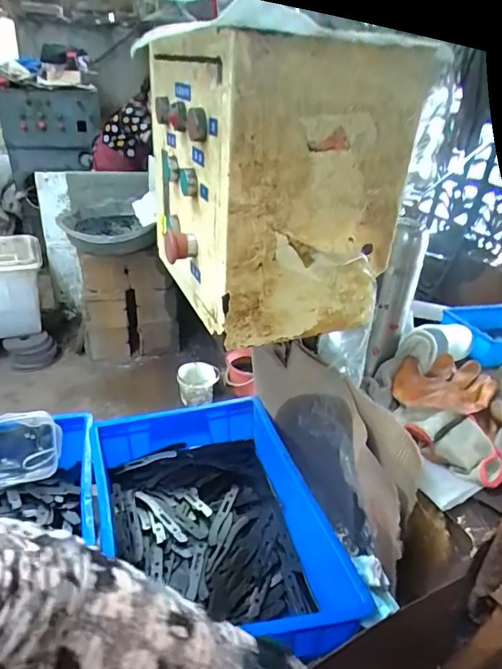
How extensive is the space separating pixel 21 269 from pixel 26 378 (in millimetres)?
521

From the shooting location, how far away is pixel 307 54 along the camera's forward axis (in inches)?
15.01

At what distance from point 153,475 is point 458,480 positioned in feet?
1.654

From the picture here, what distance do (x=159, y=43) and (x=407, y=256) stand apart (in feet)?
1.299

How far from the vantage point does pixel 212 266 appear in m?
0.490

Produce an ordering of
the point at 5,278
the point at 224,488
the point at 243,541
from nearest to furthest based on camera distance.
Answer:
the point at 243,541 < the point at 224,488 < the point at 5,278

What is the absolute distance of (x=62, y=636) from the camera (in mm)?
244

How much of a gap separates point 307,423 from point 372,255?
11.81 inches

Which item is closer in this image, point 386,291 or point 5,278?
point 386,291

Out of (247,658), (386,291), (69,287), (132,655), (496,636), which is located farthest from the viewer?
(69,287)

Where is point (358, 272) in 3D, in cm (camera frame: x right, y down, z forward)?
(12.1, -7.0, 51.4)

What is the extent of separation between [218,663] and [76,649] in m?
0.084

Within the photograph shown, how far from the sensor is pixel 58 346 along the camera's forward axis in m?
2.293

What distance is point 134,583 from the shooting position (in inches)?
10.82

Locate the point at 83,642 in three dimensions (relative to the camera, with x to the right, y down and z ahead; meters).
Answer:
(-0.091, 0.167, 0.248)

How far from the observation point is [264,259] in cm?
46.2

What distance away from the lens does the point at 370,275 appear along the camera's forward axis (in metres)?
0.523

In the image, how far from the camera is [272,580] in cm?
68.7

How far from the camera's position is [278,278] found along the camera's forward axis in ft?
1.567

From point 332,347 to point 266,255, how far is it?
0.923ft

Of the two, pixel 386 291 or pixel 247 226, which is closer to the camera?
pixel 247 226

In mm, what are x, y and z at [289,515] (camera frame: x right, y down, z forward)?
(62, 291, 733)

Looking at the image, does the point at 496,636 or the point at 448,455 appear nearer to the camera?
the point at 496,636
